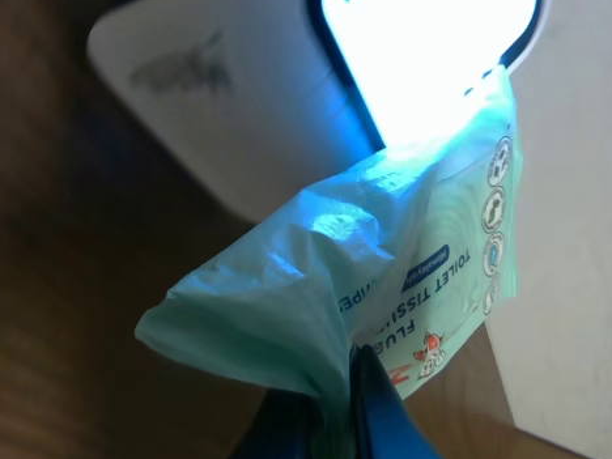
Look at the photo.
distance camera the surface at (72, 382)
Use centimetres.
Around 13.8 centimetres.

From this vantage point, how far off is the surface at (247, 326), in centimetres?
Around 7.8 centimetres.

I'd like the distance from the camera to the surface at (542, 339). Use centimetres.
Around 41.2 centimetres.

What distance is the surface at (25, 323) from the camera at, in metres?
Around 0.125 metres.

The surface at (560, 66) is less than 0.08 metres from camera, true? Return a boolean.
False

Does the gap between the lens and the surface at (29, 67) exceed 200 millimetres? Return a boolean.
False

